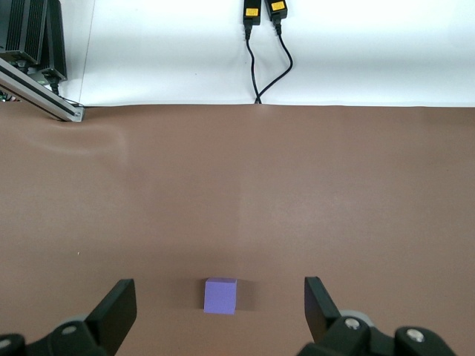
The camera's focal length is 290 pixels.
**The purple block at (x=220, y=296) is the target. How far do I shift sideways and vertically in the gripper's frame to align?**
left 2.4 centimeters; down 21.9 centimeters

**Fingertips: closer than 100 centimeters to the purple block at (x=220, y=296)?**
yes

